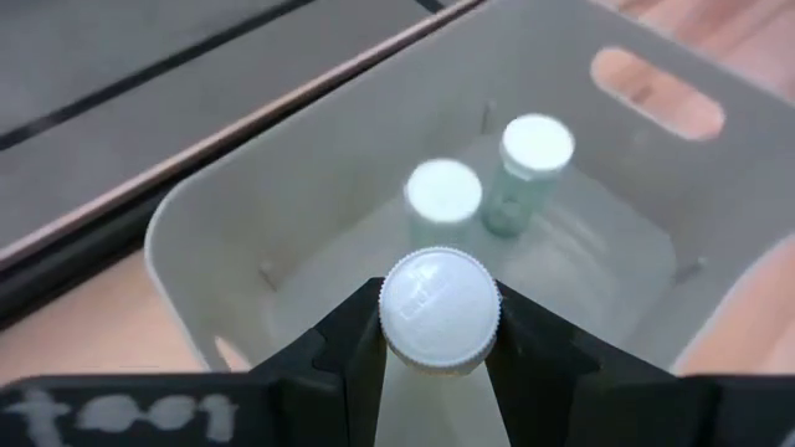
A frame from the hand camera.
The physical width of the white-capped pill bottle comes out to 27 mm.
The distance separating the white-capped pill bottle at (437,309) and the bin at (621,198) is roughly 165 mm.
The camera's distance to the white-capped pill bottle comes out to 88 mm.
